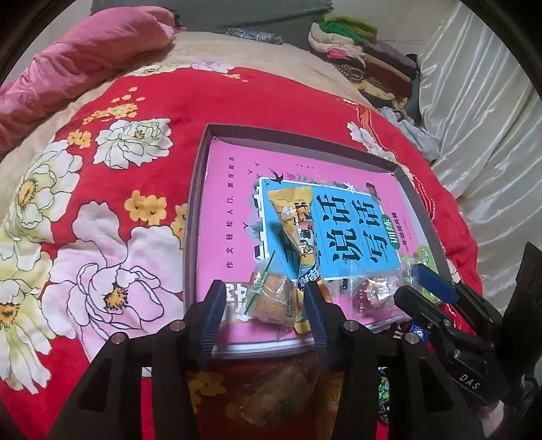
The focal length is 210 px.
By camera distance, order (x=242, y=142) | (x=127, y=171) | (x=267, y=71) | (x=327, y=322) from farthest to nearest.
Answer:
(x=267, y=71)
(x=242, y=142)
(x=127, y=171)
(x=327, y=322)

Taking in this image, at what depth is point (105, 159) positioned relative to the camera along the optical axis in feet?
0.527

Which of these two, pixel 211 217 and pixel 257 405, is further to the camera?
pixel 211 217

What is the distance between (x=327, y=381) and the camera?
11.5 cm

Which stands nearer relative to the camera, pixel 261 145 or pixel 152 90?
pixel 261 145

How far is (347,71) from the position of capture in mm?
1071

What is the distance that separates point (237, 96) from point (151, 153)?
224mm

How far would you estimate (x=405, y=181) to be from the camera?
275 millimetres

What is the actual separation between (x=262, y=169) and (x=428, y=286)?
21.5cm

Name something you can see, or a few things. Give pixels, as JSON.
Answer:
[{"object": "clear-wrapped bun", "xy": [276, 300]}]

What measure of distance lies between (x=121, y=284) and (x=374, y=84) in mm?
1833

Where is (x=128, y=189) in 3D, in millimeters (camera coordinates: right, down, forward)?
(-126, -39, 158)

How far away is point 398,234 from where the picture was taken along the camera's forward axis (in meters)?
0.237

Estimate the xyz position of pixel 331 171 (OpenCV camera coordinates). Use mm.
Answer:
(85, -79, 260)

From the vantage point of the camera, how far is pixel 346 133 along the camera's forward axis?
0.355 m

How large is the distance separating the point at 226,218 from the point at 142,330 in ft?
0.385

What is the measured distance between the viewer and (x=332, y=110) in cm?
40.4

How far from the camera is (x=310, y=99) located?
15.83 inches
